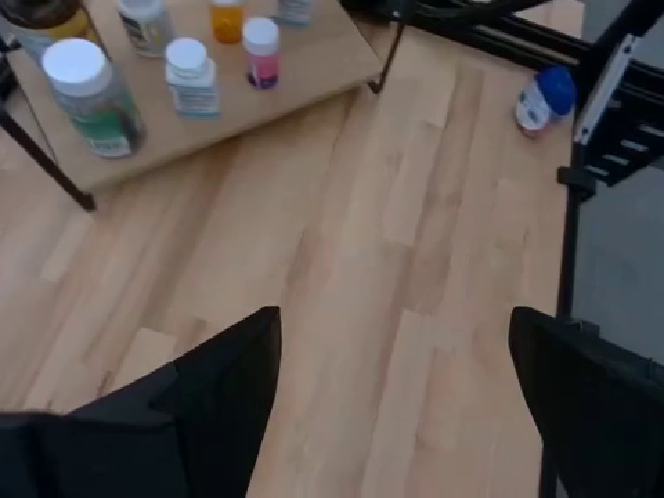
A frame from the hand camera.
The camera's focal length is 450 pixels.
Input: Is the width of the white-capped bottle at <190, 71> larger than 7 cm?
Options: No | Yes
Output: No
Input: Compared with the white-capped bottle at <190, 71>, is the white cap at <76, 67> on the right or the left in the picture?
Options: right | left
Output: left
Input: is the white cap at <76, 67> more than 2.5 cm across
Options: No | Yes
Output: Yes
